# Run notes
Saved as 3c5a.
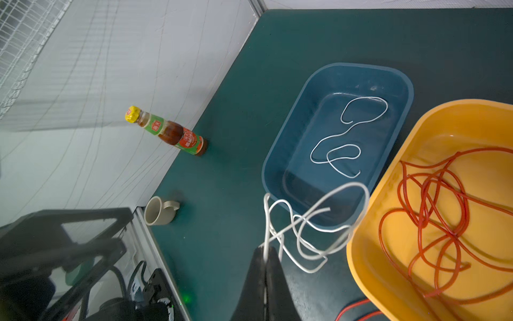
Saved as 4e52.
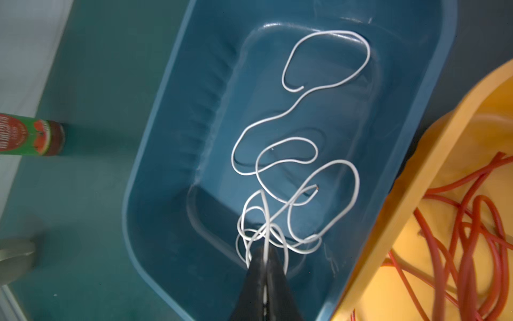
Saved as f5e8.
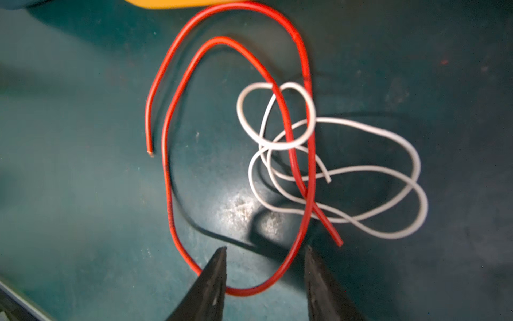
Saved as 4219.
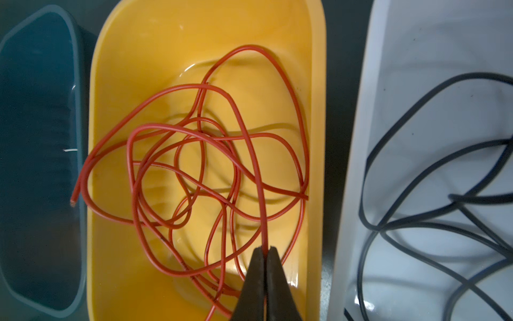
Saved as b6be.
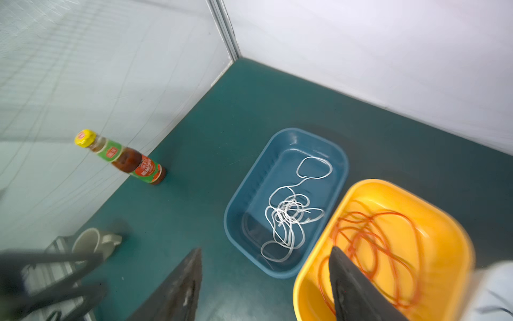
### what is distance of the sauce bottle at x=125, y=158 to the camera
393 mm or so.

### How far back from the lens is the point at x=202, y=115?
Depth: 579 mm.

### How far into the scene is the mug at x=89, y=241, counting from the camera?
About 409 mm.

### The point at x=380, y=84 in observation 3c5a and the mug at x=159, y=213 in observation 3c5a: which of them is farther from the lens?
Farther: the mug at x=159, y=213 in observation 3c5a

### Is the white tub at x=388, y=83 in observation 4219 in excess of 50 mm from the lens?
Yep.

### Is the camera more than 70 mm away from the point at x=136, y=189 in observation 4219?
Yep.

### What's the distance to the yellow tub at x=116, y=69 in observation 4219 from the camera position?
Roughly 142 mm.

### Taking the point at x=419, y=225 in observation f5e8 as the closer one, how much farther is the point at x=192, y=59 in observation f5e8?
By about 28 mm.

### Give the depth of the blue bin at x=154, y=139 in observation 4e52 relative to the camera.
Depth: 146 mm.

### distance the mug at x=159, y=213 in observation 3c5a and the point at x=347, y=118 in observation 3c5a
My estimate is 465 mm.

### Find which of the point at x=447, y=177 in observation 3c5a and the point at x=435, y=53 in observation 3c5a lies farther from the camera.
the point at x=435, y=53 in observation 3c5a

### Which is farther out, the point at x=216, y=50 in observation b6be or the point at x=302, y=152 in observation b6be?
The point at x=216, y=50 in observation b6be sits farther back.

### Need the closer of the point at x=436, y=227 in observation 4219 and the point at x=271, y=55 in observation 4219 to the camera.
That's the point at x=436, y=227 in observation 4219.

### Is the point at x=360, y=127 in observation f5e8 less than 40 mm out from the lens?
Nope.

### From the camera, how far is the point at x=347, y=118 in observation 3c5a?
Roughly 342 mm.

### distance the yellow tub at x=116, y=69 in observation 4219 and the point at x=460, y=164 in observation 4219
Just about 249 mm.

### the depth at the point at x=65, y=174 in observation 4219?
About 237 mm.

